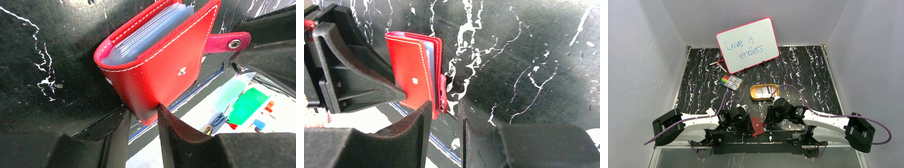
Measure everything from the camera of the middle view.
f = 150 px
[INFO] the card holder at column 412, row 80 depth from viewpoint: 18.5 centimeters
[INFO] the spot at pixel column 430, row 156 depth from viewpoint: 26.3 centimeters
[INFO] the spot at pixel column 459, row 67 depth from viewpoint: 16.8 centimeters
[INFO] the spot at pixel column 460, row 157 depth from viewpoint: 22.3 centimeters
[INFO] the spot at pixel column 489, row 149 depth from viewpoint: 4.8 centimeters
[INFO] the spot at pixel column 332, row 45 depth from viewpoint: 12.7 centimeters
